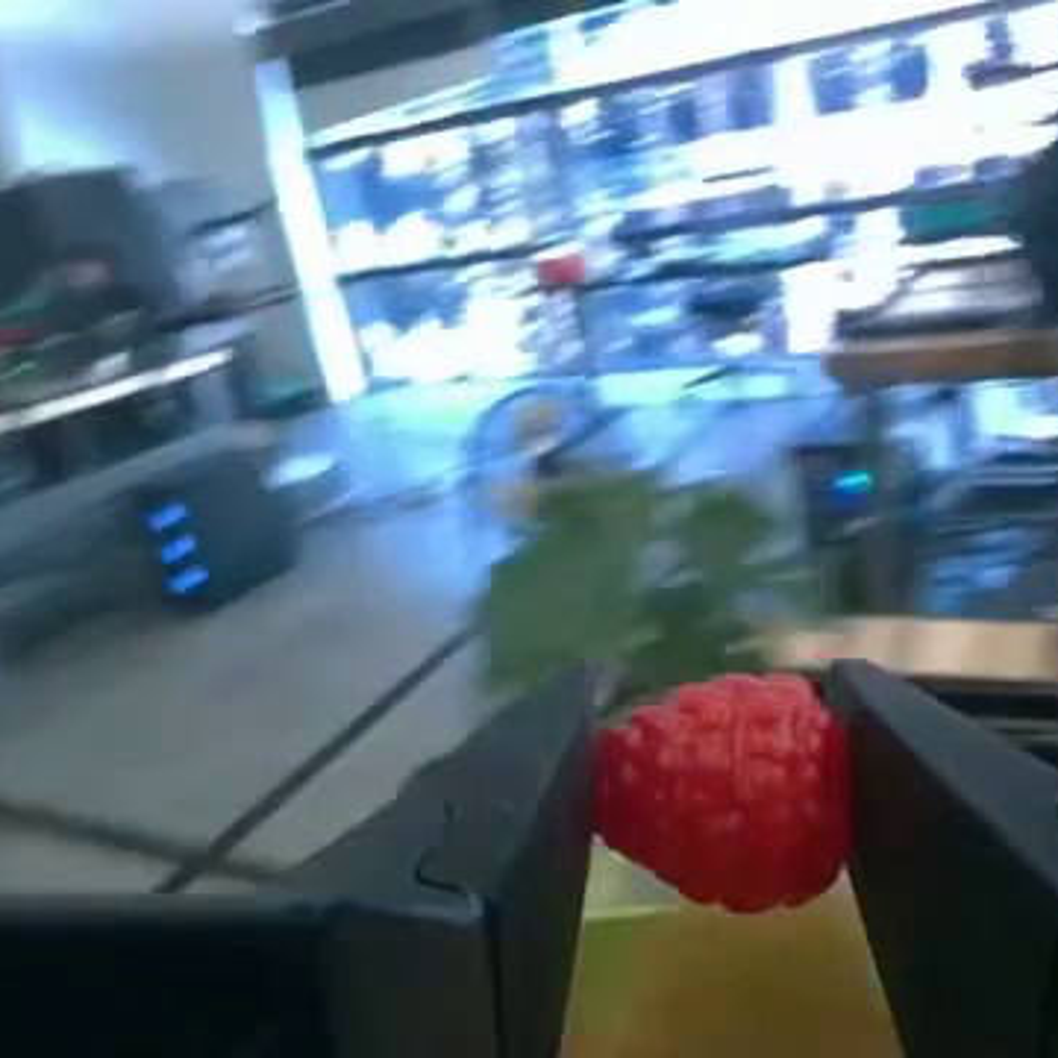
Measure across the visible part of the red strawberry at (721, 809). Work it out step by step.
Physical size ≈ 2.2 cm
Edges: (721, 677), (721, 906)
Size in the image = 906 − 677 = 229 px
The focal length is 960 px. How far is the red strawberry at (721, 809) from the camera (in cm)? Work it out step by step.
Depth = focal length × physical size ÷ size in the image = 960 × 2.2 ÷ 229 = 9.2 cm
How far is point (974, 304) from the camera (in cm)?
194.4
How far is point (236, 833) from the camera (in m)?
2.196
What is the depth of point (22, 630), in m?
3.677
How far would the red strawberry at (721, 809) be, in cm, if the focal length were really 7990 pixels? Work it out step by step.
Depth = focal length × physical size ÷ size in the image = 7990 × 2.2 ÷ 229 = 76.8 cm
